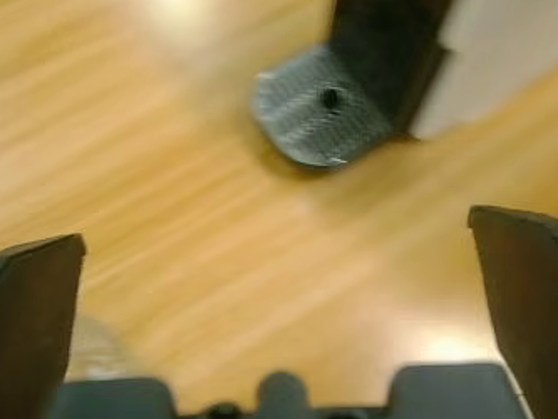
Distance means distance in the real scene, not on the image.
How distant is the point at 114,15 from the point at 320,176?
0.675ft

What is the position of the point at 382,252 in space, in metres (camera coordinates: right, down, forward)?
(0.071, 0.029, 0.340)

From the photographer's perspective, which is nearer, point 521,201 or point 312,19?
point 521,201

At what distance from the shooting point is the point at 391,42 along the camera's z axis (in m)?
0.304

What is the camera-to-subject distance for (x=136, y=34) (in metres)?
0.399

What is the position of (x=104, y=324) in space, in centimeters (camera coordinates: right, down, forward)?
(-11.1, 7.3, 31.0)

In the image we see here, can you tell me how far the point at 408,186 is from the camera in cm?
36.1

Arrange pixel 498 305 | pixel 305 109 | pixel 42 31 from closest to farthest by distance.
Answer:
1. pixel 498 305
2. pixel 305 109
3. pixel 42 31

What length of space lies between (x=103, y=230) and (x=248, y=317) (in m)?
0.115

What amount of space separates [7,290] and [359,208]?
0.934 feet

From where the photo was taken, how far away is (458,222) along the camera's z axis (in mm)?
352

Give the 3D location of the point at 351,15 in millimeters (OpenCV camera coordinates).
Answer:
(44, -117, 323)

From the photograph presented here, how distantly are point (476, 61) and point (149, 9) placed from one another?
25.0 cm

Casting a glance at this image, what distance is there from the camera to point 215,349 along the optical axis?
1.009 ft

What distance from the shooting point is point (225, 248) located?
1.098ft

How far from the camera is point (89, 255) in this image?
0.327 meters

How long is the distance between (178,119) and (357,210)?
14.6 centimetres

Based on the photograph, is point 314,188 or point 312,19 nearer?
point 314,188

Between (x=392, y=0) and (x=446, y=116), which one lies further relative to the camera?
(x=446, y=116)

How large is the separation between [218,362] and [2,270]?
23.2cm

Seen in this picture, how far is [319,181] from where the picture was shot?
1.176 feet

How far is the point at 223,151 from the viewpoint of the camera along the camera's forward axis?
1.193ft

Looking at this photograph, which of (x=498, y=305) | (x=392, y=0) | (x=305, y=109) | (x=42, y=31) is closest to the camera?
(x=498, y=305)
